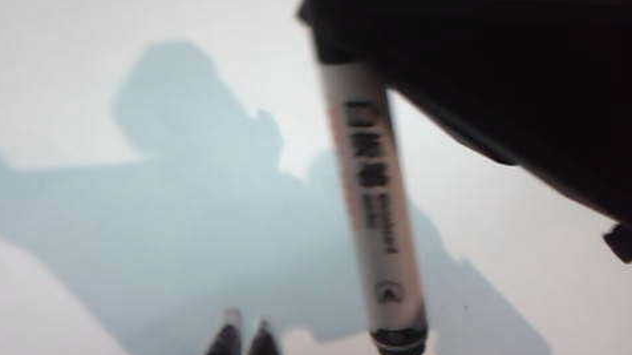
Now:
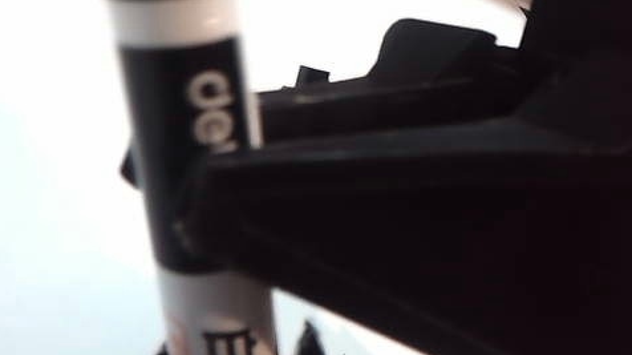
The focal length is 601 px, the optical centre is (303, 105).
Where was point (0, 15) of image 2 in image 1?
[151, 3]
